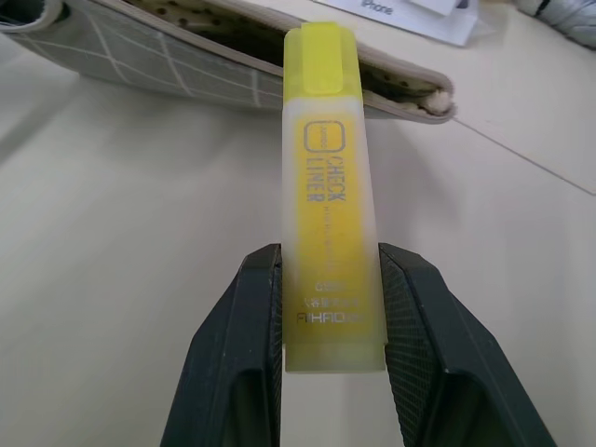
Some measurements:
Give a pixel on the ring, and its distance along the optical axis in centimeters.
I'd need a view that shows the ring, and this one doesn't.
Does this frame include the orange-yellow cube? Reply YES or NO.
NO
